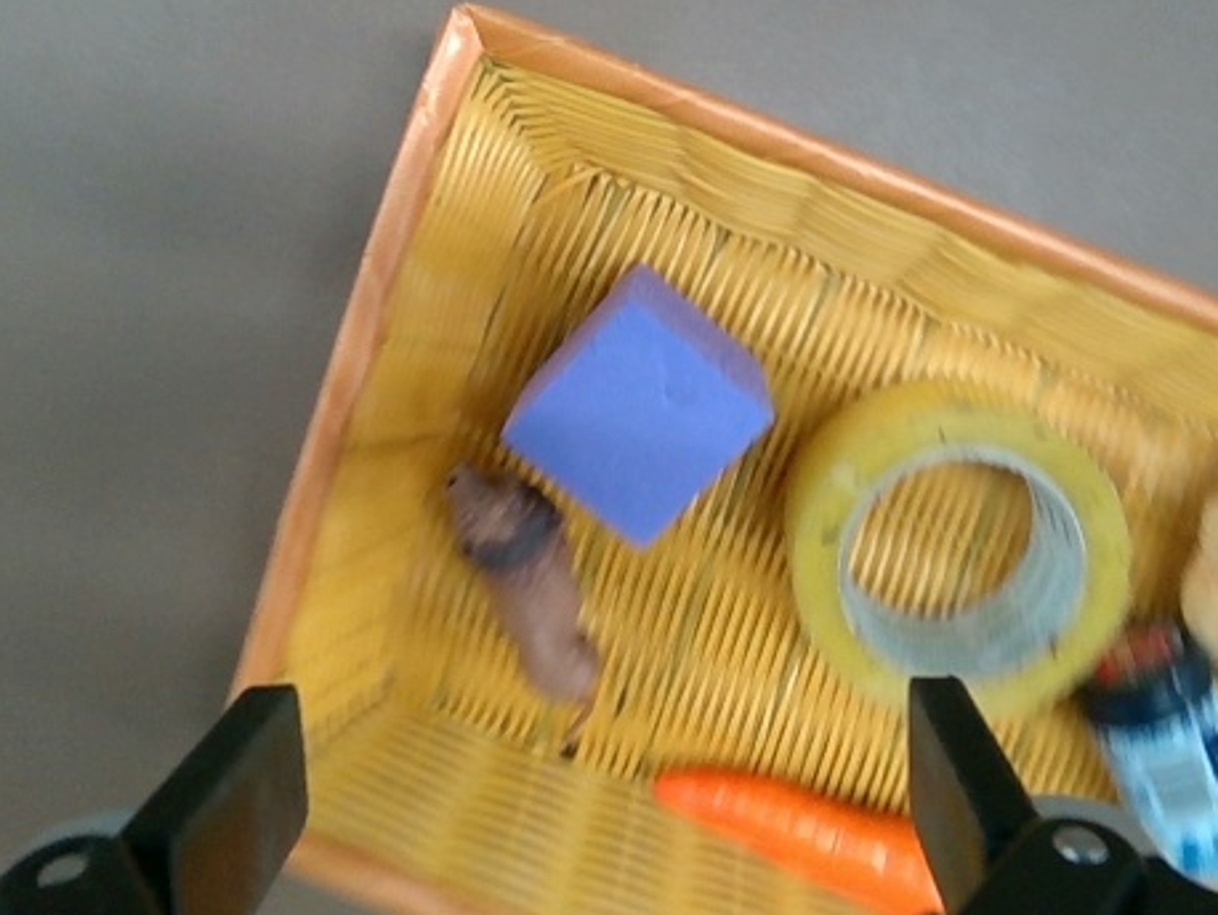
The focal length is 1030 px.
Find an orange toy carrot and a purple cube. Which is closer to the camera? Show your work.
Orange toy carrot: at (849, 849), depth: about 37.9 cm
Purple cube: at (650, 402), depth: about 31.6 cm
Compare the depths: 31.6 < 37.9
Closer: purple cube
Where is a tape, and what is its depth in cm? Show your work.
Pixel: (1033, 637)
Endpoints: (791, 549), (1128, 549)
Span in pixels = 1128 - 791 = 337 px
Real span: about 11.2 cm
Distance from the camera = focal length * real span / span in pixels = 1030 * 11.2 / 337 = 34.2 cm
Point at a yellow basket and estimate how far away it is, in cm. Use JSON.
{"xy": [554, 168], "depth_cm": 35.6}
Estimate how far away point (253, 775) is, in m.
0.13
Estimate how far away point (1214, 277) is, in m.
0.37
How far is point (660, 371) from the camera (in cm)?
31.5
